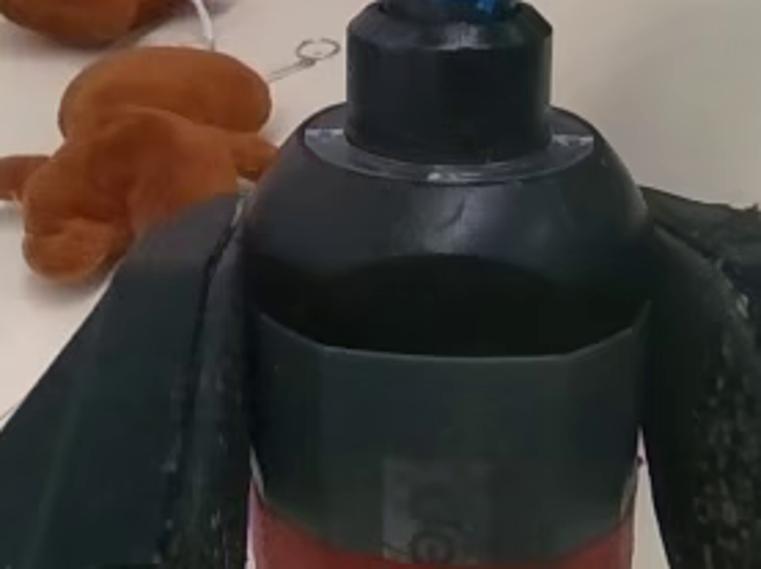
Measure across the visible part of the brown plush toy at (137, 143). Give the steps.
Actual size ≈ 9.2 cm
Edge pixels: (22, 214), (254, 72)
Size in the image = √((254 - 22)² + (214 - 72)²) = 272 px
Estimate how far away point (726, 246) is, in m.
0.078
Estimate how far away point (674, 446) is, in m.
0.081
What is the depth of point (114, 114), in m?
0.337
